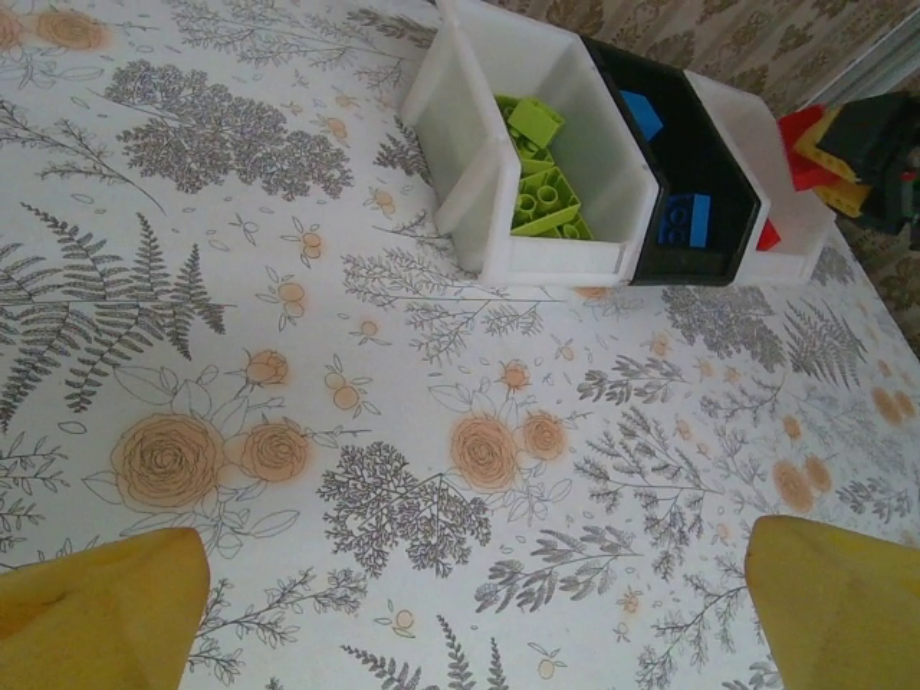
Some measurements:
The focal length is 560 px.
Query: distance from fingertips to the white container seen at 490,51 in centimetres? A rough figure will do. Return JSON.
Result: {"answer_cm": 37}
